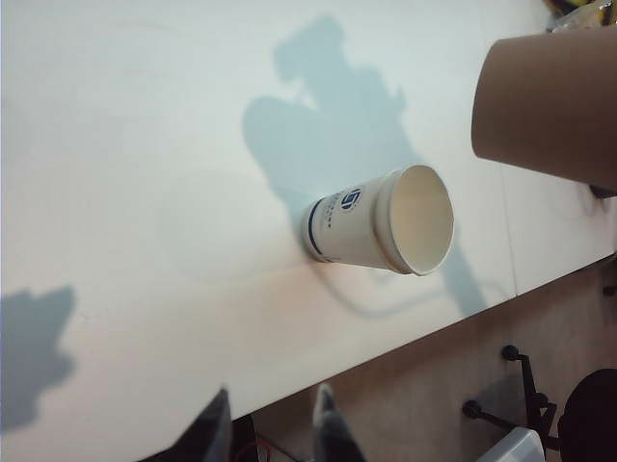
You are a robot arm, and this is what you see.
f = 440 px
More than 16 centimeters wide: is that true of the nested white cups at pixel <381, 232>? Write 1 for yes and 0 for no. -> 0
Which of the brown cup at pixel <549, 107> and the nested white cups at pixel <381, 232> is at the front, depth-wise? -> the brown cup
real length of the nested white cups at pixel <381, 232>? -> about 11.4 centimeters
